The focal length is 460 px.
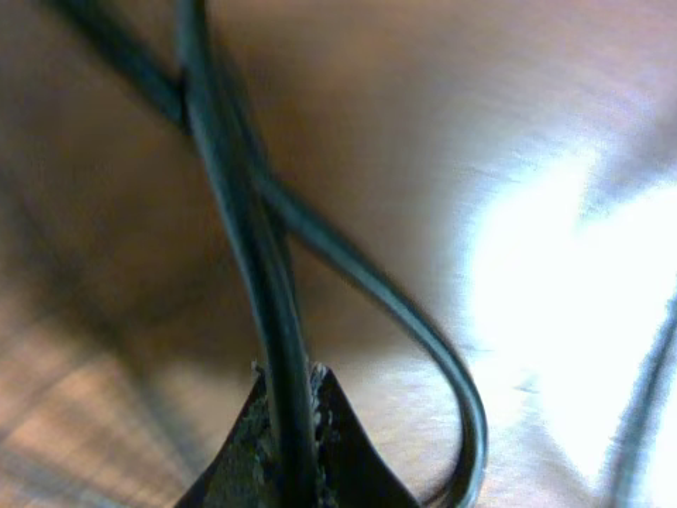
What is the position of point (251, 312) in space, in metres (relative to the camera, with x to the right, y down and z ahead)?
(-0.019, 0.013, 0.097)

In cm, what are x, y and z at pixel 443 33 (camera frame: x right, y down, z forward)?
(1.7, -3.6, 7.6)

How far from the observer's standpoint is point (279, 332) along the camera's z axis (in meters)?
0.093

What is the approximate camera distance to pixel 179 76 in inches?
3.18

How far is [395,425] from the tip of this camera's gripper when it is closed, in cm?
2.6

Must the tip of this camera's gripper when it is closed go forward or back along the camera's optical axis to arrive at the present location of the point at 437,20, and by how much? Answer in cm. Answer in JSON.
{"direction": "back", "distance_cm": 1.9}

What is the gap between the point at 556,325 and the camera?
0.307 feet

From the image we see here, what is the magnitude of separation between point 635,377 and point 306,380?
6.5 centimetres

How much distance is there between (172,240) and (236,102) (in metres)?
0.031

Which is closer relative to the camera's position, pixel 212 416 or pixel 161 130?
pixel 161 130

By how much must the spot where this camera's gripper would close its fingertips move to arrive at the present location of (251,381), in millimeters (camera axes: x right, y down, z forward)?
(-10, -5, 9)

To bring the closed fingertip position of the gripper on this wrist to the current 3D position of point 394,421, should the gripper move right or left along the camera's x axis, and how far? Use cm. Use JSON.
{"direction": "right", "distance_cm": 2.3}

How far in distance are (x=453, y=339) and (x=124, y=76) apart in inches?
3.24

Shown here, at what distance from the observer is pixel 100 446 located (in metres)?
0.115

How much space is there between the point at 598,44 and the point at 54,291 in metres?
0.116

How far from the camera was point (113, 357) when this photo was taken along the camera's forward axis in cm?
10.4

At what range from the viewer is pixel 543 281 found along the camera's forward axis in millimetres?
91

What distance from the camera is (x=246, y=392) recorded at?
0.105 metres

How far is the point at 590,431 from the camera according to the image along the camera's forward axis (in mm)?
102

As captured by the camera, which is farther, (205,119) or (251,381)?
(251,381)

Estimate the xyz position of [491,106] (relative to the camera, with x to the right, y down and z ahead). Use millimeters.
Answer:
(25, -25, 80)

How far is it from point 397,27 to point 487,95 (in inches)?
0.74

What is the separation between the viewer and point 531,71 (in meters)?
0.077

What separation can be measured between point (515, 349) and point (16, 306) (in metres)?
0.112
